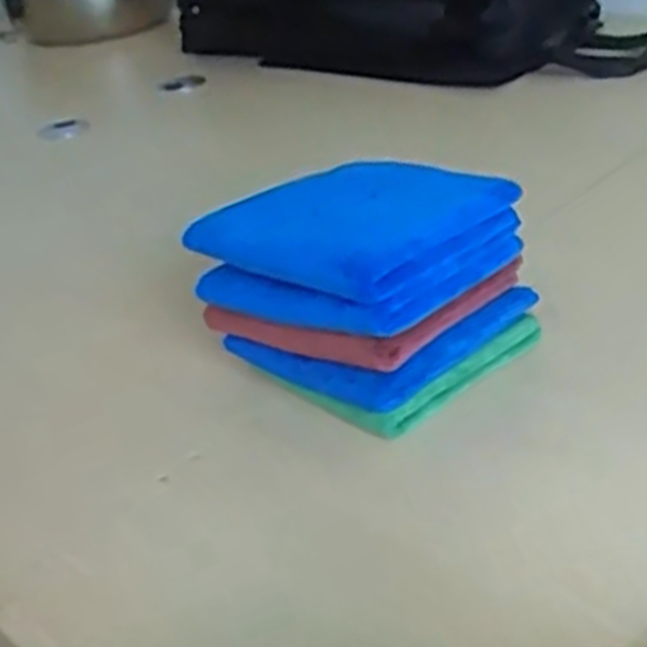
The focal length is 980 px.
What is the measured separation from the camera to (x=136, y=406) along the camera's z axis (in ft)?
5.232

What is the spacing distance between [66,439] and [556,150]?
103.5 cm

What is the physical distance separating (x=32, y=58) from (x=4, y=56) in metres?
0.069

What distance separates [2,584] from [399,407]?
0.266 meters

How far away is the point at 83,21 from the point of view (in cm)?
189.5

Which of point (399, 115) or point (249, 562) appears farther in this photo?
point (399, 115)

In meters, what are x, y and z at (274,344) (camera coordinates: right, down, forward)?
(-0.034, 0.015, 0.698)

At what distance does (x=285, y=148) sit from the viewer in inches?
54.32

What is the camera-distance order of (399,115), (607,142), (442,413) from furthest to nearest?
(399,115), (607,142), (442,413)

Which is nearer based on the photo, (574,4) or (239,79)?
(574,4)

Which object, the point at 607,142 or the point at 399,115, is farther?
the point at 399,115

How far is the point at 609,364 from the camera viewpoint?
0.647 m

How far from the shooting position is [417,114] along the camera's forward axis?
53.56 inches

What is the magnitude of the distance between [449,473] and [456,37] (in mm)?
949

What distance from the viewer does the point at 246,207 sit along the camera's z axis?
0.707m

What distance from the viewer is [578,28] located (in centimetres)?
144.4

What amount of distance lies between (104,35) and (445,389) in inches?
56.19

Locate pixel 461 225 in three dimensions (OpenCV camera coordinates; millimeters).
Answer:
(91, -65, 648)

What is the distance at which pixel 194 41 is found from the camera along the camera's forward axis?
1653 mm

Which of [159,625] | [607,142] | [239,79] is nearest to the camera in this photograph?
[159,625]

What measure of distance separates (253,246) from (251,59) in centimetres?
103.0

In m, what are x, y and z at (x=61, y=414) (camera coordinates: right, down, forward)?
(-0.450, 0.158, 1.736)

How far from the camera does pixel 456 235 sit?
2.124 feet
